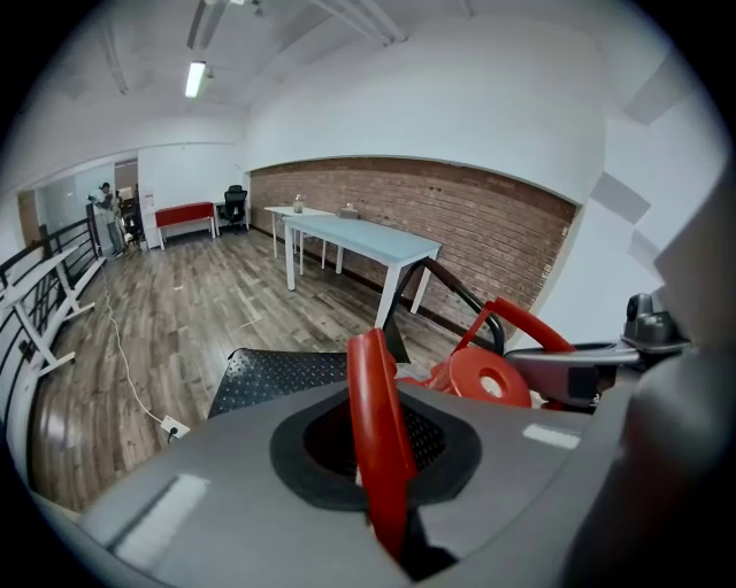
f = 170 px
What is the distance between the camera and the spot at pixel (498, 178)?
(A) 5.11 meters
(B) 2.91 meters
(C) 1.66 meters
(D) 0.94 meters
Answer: (D)
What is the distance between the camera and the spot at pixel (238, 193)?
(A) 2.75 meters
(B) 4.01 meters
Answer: (A)
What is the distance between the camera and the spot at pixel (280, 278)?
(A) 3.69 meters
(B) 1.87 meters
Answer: (B)
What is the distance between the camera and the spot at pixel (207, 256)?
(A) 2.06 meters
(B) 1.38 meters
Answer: (A)
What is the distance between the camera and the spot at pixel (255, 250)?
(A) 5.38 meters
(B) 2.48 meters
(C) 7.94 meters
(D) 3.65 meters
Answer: (B)
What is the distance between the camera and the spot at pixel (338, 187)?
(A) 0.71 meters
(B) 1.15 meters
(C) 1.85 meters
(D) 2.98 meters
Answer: (C)
